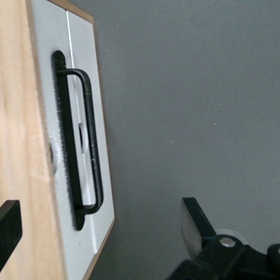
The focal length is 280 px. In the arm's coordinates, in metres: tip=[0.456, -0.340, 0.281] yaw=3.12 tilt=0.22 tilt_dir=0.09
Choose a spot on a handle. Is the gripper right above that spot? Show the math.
Handle: pixel (91, 125)
Going straight down, the gripper lands at: (152, 130)
Offset right in the image: about -0.051 m
Offset up in the image: about 0.033 m
Image right, in the arm's axes = (cos(yaw), sin(yaw)) = (cos(3.12), sin(3.12)) = (-1.000, 0.022)
Image up, in the arm's axes = (-sin(yaw), cos(yaw)) = (-0.022, -1.000)
Move = offset right * image right + offset up * image up = -0.051 * (-1.000, 0.022) + 0.033 * (-0.022, -1.000) = (0.050, -0.034) m
New position = tip + move = (0.456, -0.340) + (0.050, -0.034) = (0.506, -0.374) m
Distance to move = sqrt(0.050^2 + (-0.034)^2) = 0.060 m
Lined up (within 0.02 m)? 0.060 >= 0.02, so no
